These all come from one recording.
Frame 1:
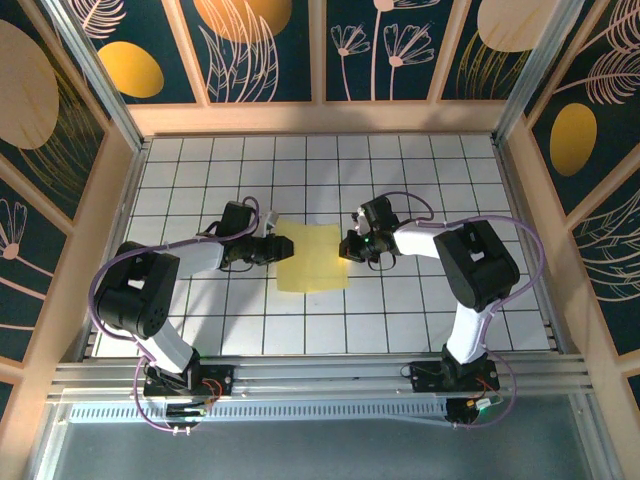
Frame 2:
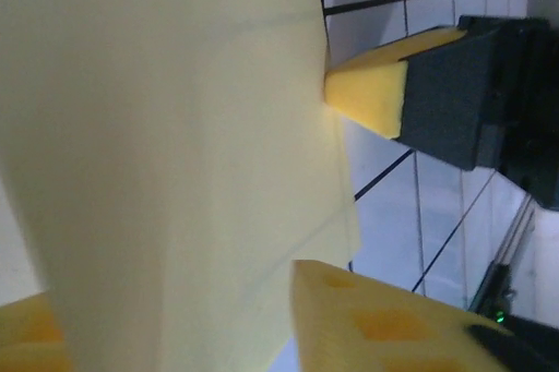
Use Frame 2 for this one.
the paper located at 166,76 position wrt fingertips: 18 mm to the left; 24 mm up; 61 mm forward
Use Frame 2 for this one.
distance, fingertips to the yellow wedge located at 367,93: 123 mm
